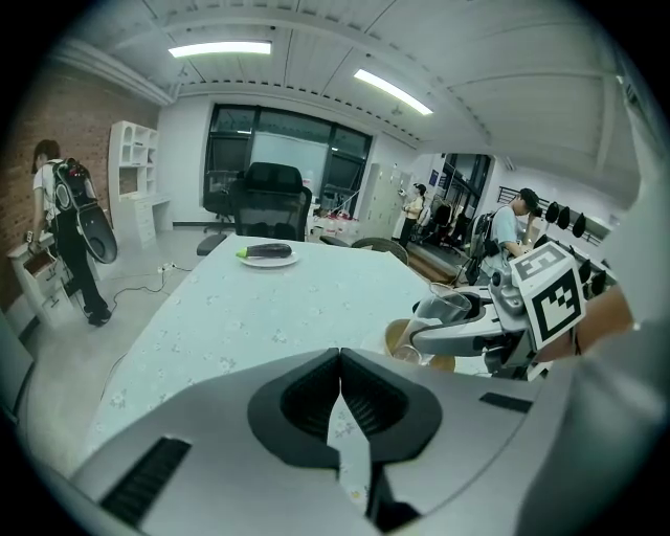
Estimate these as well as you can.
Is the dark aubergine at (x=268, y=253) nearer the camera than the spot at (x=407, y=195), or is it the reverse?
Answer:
The dark aubergine at (x=268, y=253)
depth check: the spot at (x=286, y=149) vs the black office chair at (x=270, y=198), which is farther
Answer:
The spot at (x=286, y=149)
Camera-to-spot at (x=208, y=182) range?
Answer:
8.2 feet
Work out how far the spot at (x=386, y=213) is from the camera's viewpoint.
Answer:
11.0 feet
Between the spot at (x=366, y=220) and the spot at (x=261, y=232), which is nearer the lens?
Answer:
The spot at (x=261, y=232)
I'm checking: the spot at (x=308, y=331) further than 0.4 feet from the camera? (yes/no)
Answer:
Yes
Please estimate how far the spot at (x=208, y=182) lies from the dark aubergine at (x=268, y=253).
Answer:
12.2 feet
